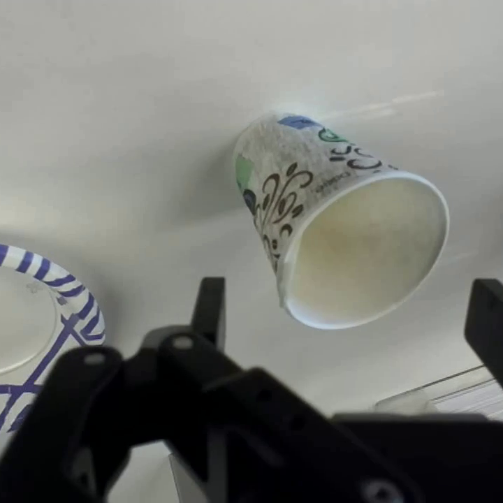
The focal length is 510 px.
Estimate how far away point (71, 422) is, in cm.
9.1
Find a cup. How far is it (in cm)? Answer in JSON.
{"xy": [309, 188], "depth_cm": 22.7}
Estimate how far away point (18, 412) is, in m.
0.332
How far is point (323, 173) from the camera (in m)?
0.230
